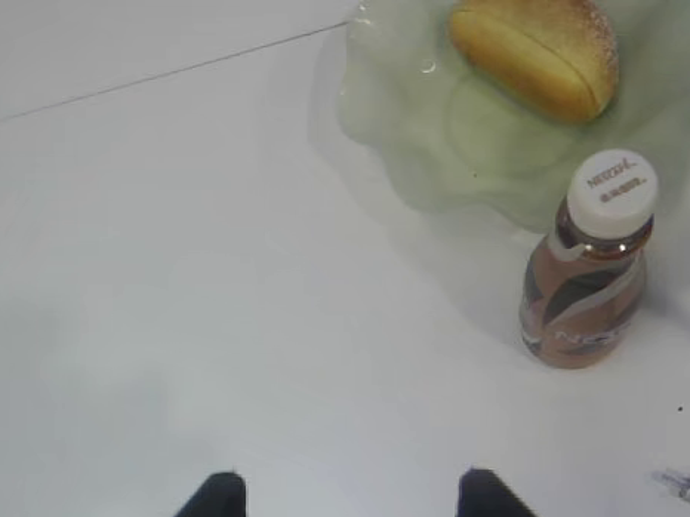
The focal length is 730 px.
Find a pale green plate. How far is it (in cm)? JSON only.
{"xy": [402, 142], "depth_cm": 46.9}
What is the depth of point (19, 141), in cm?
55.4
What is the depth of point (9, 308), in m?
0.51
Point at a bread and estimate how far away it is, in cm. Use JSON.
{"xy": [536, 54], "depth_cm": 43.3}
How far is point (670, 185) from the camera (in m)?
0.45
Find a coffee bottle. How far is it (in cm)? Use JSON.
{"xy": [591, 271], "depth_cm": 31.3}
